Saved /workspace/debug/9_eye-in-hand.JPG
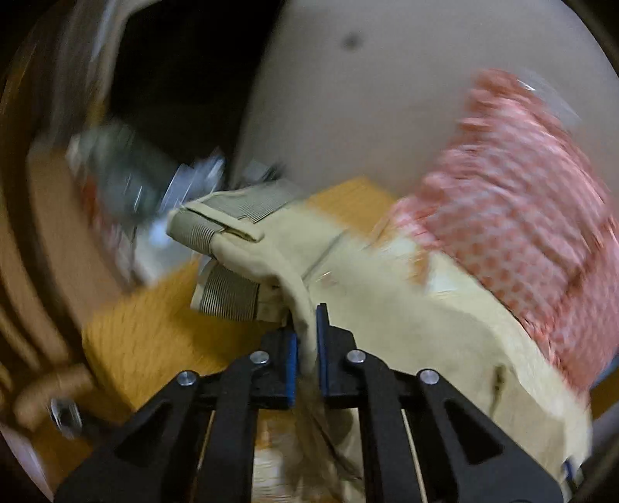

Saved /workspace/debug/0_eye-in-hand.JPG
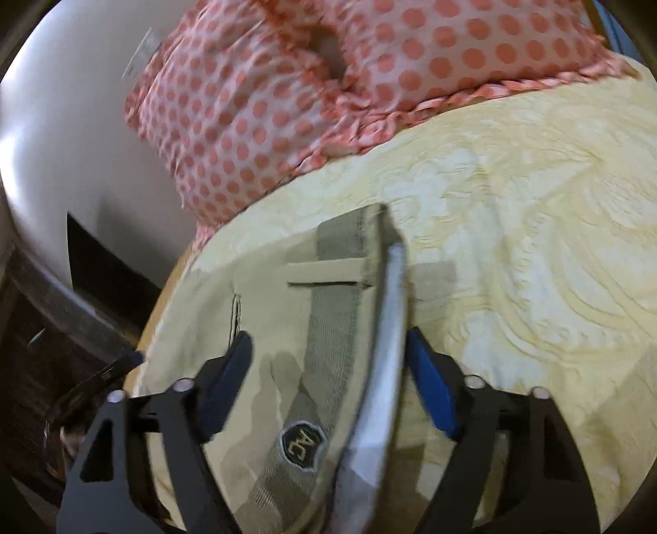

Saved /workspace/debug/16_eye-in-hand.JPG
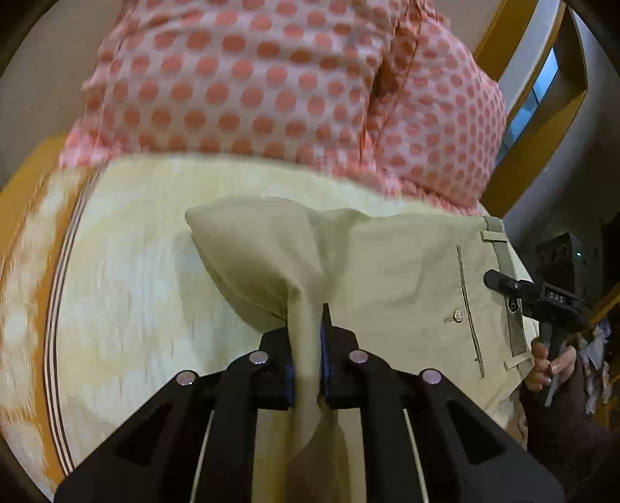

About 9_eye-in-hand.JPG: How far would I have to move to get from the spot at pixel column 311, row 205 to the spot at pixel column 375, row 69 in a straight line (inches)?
16.5 inches.

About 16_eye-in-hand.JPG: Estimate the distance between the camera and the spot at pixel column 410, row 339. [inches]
6.6 inches.

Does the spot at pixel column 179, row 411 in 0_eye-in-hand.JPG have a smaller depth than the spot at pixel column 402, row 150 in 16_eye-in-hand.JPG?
Yes.

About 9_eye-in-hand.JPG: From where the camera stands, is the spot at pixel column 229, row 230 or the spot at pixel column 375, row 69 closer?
The spot at pixel column 229, row 230.

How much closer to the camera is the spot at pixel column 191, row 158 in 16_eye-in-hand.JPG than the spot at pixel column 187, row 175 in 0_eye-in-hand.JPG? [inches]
7.0 inches.

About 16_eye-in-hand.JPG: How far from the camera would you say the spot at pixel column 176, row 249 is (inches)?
7.2 inches.

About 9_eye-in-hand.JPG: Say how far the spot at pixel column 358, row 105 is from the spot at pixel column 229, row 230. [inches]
21.2 inches.

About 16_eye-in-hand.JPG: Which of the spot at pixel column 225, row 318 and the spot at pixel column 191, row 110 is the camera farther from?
The spot at pixel column 191, row 110.

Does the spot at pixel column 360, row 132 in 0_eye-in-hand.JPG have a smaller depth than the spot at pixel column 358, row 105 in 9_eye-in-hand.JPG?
Yes.

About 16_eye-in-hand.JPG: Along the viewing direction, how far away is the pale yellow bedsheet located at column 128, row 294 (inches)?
5.6 inches.

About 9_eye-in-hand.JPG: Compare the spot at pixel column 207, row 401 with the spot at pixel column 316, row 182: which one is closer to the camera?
The spot at pixel column 207, row 401.

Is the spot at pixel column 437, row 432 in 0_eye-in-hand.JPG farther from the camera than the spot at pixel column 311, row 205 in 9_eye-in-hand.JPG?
No.

